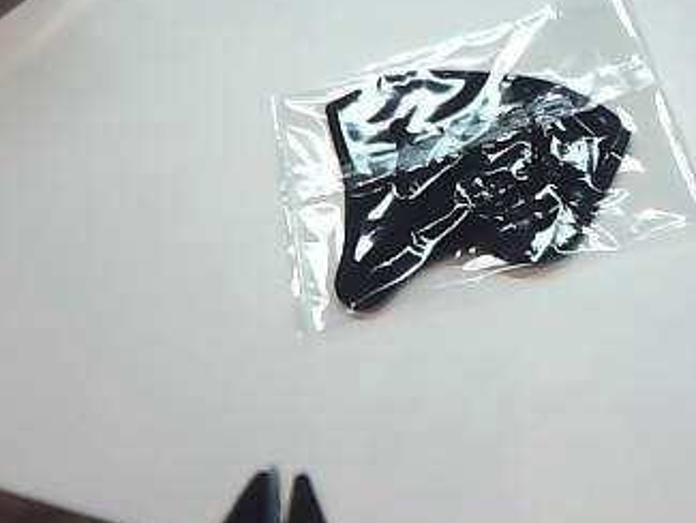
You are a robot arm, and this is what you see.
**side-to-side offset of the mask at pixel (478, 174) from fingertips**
About 0.046 metres right, I think.

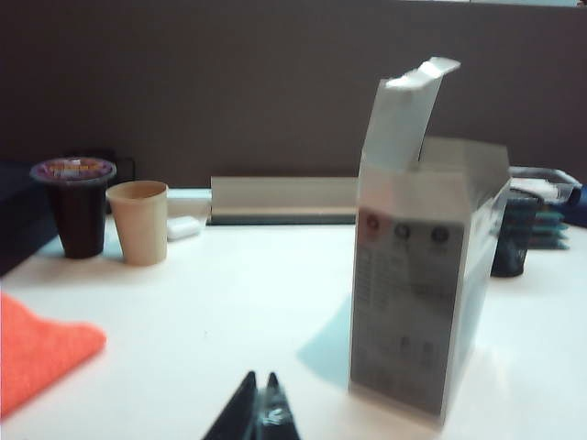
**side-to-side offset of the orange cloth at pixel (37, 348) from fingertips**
About 0.228 metres left, I think.

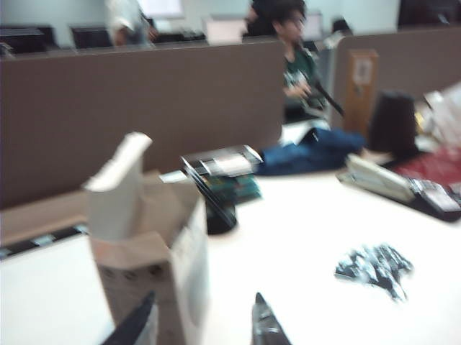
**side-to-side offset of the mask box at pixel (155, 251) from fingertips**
About 0.067 metres left, I think.

